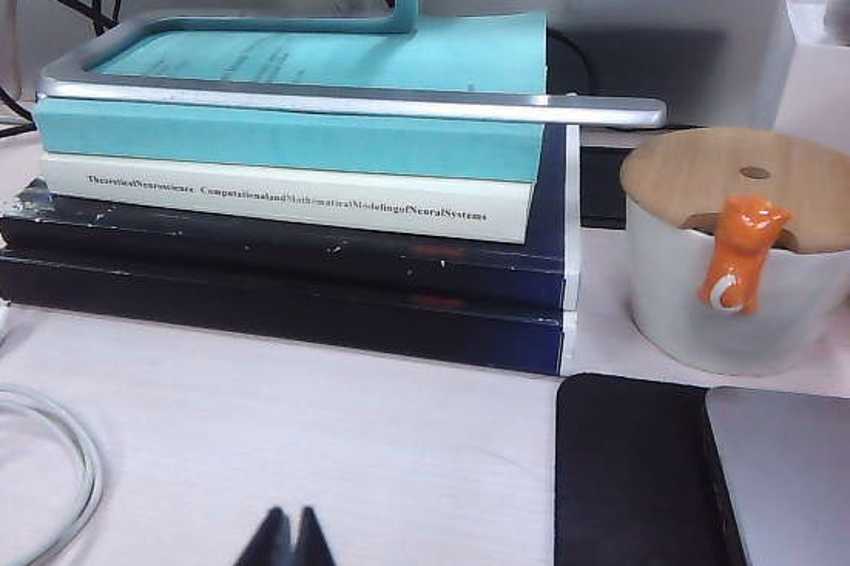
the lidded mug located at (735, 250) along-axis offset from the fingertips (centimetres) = 16.3
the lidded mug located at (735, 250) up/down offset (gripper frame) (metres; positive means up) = -0.056
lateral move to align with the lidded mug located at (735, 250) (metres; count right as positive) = 0.143
